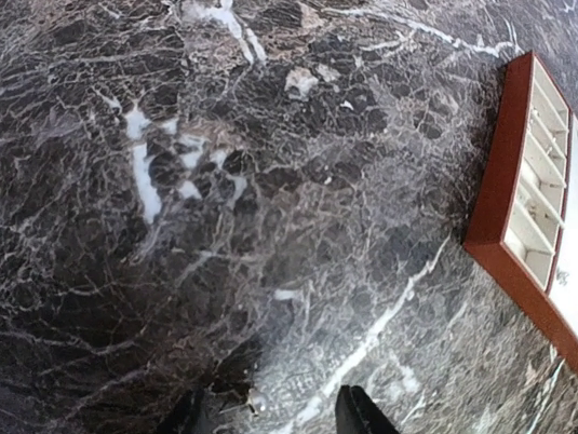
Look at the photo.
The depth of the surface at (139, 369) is 10 cm.
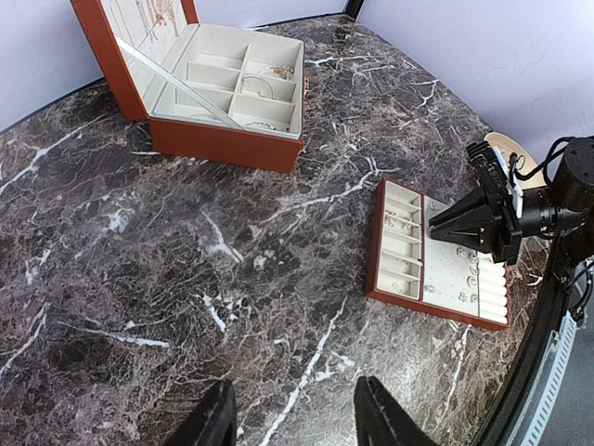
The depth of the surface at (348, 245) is 36 cm.
